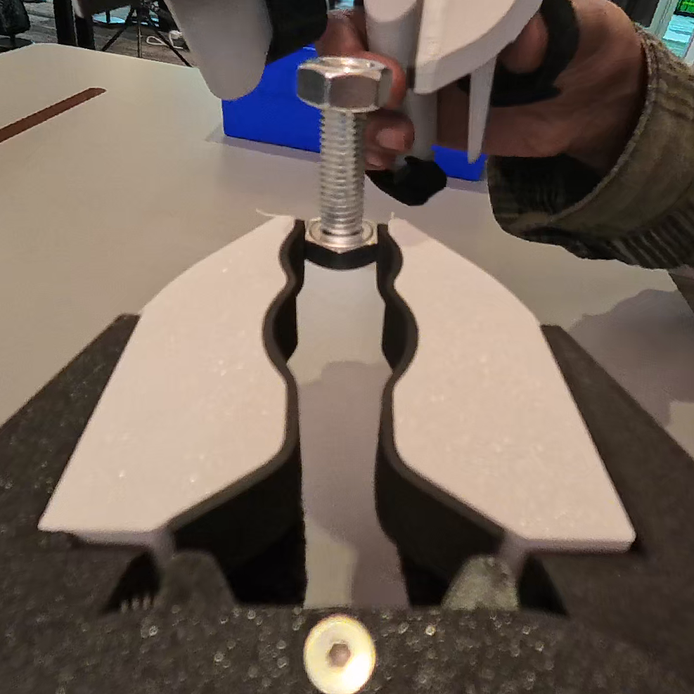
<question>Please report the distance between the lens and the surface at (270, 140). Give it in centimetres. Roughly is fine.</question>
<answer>55 centimeters</answer>
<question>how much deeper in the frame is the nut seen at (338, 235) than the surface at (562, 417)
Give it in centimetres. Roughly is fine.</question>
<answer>4 centimeters</answer>
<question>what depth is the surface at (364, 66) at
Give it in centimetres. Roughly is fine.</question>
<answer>10 centimeters</answer>
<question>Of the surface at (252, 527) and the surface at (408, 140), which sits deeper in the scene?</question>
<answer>The surface at (408, 140)</answer>
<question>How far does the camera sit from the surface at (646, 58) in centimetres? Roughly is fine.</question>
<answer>20 centimeters</answer>
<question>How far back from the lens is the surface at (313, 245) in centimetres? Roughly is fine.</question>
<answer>12 centimeters</answer>
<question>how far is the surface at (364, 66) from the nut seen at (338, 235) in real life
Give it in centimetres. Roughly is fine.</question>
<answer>4 centimeters</answer>
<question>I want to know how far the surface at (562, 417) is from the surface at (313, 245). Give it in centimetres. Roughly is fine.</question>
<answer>6 centimeters</answer>
